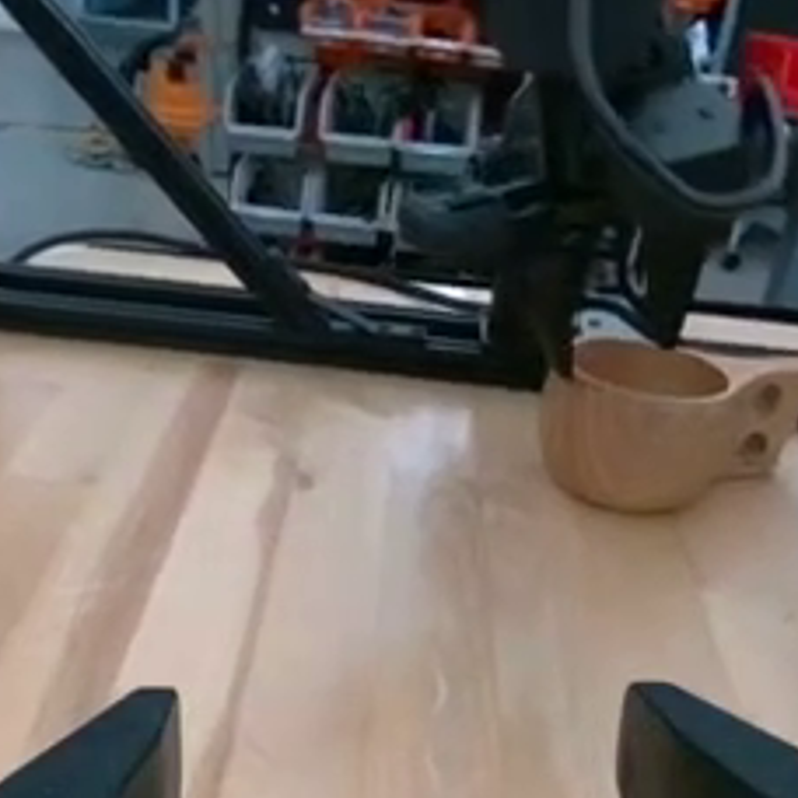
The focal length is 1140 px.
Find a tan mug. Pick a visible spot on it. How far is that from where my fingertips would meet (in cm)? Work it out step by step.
Where the fingertips would meet: pixel (398, 732), depth ~ 10.9 cm
Tan mug: pixel (670, 421), depth ~ 52.9 cm
Ahead = object depth - fingertip depth = 52.9 - 10.9 = 42.0 cm
Right of the fingertips ~ 16.8 cm
Down from the fingertips ~ -7.3 cm
Total distance = sqrt(ahead**2 + right**2 + down**2) = sqrt(42.0**2 + 16.8**2 + (-7.3)**2) = 45.8 cm
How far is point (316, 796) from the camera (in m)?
0.374
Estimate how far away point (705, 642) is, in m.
0.469
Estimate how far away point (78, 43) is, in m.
0.623
